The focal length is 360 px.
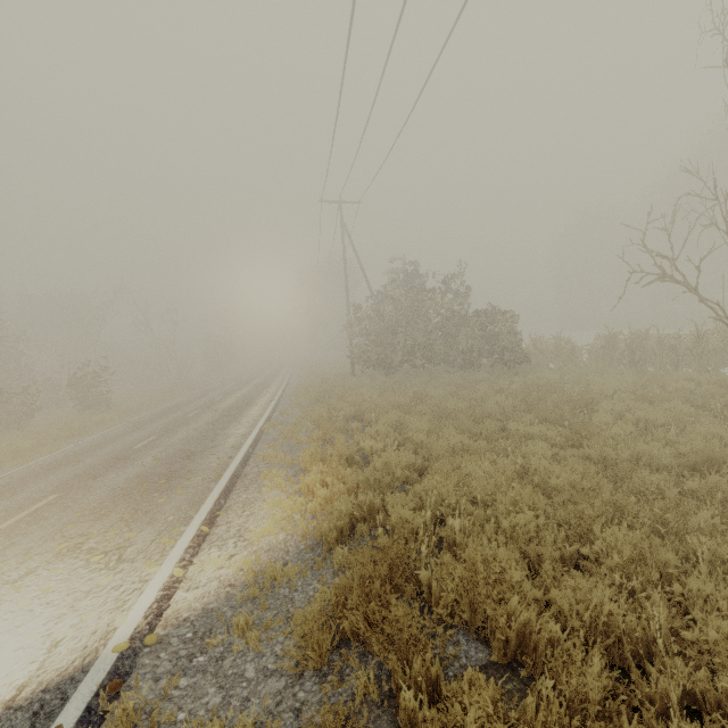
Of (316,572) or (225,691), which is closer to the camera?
(225,691)

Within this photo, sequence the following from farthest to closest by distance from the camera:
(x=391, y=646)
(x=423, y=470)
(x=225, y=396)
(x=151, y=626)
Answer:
1. (x=225, y=396)
2. (x=423, y=470)
3. (x=151, y=626)
4. (x=391, y=646)

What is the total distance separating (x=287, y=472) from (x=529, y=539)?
5.22m

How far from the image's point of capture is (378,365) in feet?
71.6

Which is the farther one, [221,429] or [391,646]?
[221,429]

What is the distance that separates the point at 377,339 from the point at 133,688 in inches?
800

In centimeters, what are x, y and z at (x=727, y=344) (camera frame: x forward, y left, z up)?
(1212, -1211, 66)

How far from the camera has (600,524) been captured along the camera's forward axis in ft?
13.1

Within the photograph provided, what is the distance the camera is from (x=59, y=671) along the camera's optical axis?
326 cm

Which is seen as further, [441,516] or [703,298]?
[703,298]

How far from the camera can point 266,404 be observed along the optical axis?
17.5 meters

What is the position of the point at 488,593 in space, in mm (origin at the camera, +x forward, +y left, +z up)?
(3176, -1087, -2000)

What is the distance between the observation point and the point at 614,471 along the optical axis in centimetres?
557

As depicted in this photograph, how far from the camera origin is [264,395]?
2066 centimetres

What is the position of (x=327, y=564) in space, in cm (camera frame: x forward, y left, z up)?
(459, 47, -253)

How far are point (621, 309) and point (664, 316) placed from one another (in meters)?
18.8

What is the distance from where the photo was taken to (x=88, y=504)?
706 centimetres

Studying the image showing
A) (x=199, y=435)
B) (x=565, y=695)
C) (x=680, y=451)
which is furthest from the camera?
(x=199, y=435)

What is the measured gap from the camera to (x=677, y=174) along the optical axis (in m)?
34.2

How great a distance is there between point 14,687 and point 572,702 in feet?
14.8

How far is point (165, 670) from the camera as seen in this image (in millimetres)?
3303
